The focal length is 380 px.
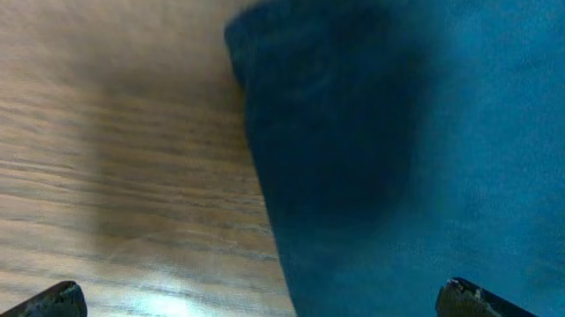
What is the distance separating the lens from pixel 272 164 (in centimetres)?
15.2

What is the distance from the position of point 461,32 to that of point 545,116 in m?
0.053

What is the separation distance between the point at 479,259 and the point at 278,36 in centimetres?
12.7

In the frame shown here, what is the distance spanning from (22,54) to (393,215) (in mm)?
161

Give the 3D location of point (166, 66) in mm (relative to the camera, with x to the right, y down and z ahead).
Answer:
(-46, -37, 148)

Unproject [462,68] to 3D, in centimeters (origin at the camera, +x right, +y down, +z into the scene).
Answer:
(7.6, -3.8, 16.4)

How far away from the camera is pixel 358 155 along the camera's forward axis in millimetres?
157

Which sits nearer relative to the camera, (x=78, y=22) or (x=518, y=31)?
(x=78, y=22)

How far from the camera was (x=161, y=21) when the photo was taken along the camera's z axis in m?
0.149

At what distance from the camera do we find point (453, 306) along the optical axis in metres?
0.090

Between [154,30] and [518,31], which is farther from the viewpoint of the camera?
[518,31]

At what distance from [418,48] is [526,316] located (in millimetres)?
116

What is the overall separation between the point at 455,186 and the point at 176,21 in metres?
0.134

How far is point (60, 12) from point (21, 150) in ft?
0.185

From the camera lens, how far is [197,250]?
5.75 inches

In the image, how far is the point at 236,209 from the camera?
0.490 feet

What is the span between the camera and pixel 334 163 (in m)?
0.155

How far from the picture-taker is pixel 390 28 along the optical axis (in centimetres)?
16.0

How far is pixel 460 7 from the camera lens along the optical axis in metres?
0.165

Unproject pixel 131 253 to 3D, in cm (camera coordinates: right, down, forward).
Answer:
(-5.9, 3.7, 14.2)
